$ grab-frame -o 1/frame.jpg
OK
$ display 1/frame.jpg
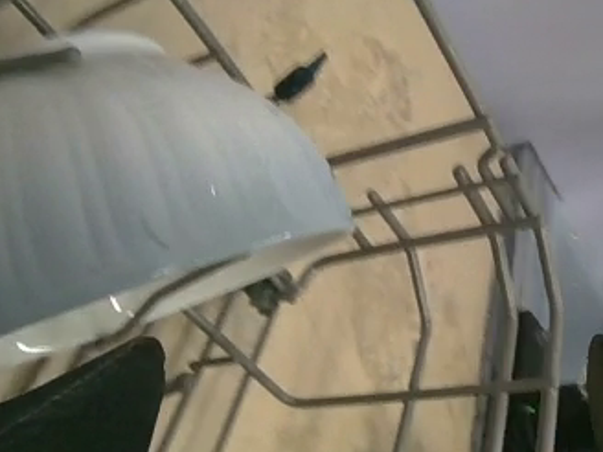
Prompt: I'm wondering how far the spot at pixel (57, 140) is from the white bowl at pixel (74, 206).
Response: 0.016 metres

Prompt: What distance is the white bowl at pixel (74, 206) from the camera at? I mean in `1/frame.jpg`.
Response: 0.146 metres

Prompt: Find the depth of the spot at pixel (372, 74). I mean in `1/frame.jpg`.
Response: 0.514 metres

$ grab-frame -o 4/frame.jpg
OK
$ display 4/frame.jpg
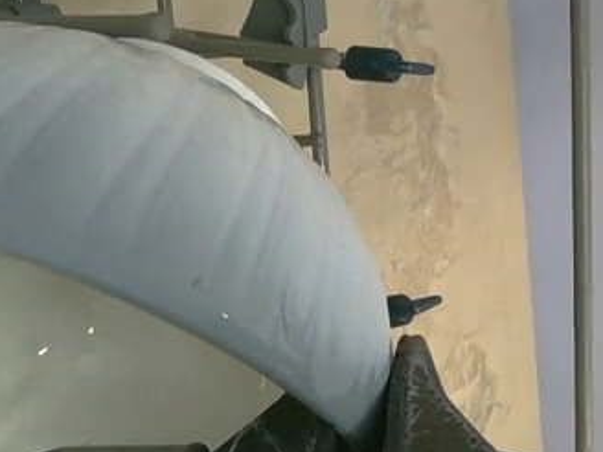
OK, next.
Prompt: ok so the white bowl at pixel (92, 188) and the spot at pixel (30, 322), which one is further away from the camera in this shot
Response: the spot at pixel (30, 322)

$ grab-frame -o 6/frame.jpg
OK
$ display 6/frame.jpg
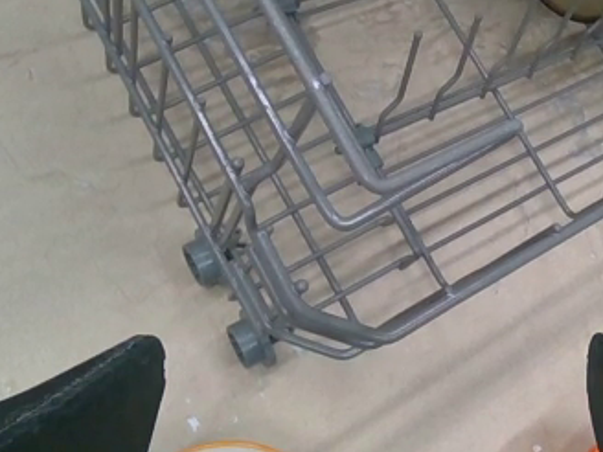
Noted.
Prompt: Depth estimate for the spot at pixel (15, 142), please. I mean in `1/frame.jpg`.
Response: 0.154 metres

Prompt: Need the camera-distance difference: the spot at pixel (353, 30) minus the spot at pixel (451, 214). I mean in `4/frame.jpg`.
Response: -0.079 metres

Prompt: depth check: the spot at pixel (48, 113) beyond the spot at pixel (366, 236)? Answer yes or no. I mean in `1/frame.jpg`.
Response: no

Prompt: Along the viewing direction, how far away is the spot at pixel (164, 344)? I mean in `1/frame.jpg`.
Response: 0.320 metres

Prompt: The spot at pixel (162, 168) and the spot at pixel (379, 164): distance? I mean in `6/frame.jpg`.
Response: 0.133 metres

